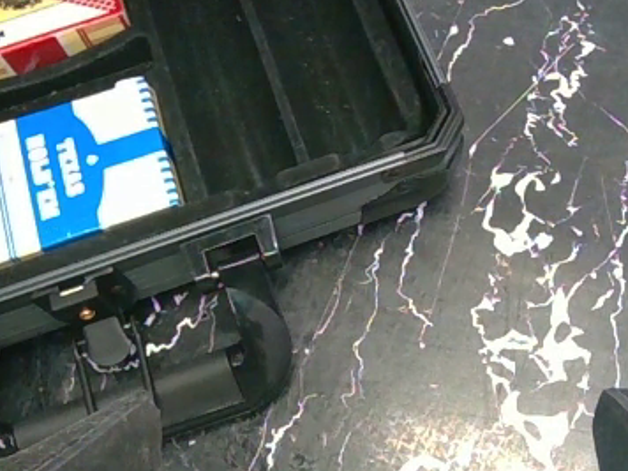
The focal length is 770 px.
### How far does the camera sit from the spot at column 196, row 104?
Maybe 35.8 cm.

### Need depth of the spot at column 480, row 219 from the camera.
Maybe 33.3 cm.

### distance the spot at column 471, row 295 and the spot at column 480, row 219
Somewhere around 3.6 cm.

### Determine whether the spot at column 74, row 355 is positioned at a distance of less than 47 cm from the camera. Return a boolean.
True

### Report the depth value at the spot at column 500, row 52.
The spot at column 500, row 52 sits about 36.6 cm away.

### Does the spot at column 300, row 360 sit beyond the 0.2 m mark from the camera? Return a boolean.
True

